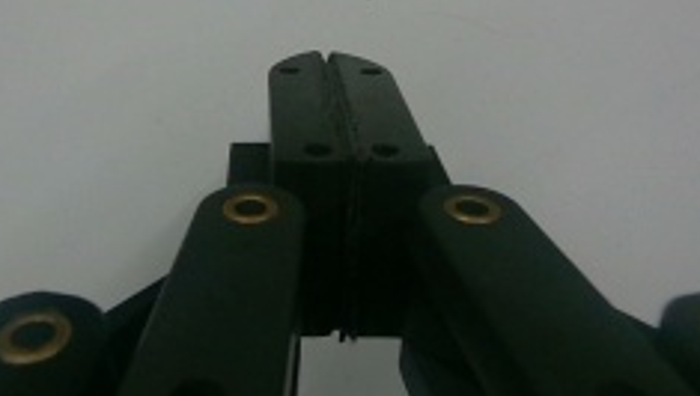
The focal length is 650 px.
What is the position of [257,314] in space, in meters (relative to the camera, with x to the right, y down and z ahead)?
(-0.009, 0.011, 0.062)

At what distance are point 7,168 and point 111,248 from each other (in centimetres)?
3.3

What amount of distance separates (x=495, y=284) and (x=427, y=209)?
1.4 centimetres

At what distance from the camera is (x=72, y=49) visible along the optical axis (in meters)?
0.151

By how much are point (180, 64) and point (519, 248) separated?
0.341 feet

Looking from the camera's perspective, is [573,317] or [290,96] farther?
[290,96]

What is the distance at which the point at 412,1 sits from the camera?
162 millimetres

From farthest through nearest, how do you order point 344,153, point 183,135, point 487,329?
point 183,135, point 344,153, point 487,329

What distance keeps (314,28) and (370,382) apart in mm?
84

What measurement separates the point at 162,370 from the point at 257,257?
18mm

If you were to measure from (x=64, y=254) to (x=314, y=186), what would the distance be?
70mm

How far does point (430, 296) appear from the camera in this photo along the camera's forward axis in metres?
0.080

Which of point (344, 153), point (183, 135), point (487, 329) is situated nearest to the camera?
point (487, 329)

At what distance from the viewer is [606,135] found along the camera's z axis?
0.146 metres

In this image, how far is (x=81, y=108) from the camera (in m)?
0.143

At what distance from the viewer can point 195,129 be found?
0.142 m

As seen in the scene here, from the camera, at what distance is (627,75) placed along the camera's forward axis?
0.154 m

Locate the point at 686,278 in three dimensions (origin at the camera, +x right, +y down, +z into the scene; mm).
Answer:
(64, 15, 133)

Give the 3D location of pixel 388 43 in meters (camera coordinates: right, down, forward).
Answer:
(0.009, -0.038, 0.155)

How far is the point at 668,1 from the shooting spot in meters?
0.164

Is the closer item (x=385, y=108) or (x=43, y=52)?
(x=385, y=108)

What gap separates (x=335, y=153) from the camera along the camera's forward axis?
3.36 inches

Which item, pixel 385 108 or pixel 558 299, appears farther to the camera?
pixel 385 108
